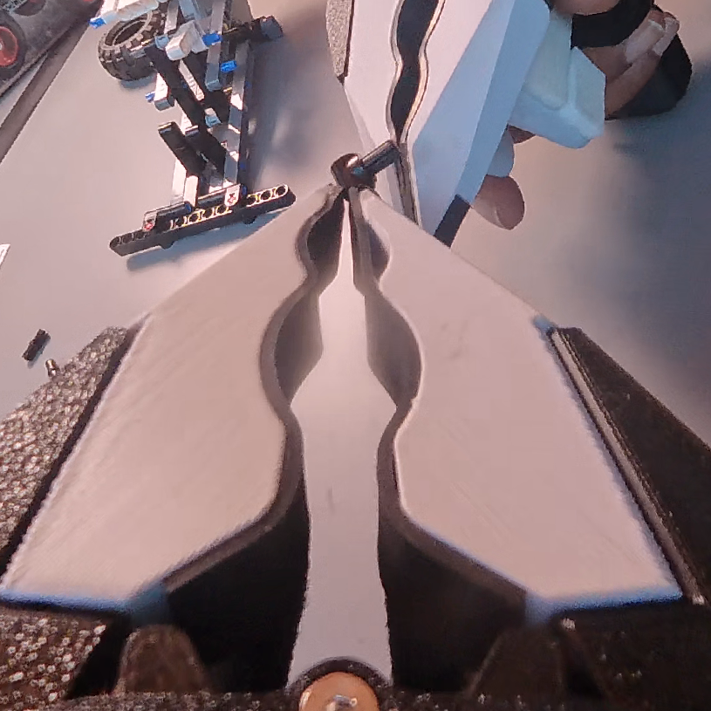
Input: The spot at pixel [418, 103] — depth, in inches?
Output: 6.3
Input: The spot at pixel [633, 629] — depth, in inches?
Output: 2.6
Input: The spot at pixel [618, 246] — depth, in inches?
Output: 9.6
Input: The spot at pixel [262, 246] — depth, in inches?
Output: 4.5
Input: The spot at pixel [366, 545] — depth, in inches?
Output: 9.1
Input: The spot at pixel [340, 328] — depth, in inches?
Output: 11.0
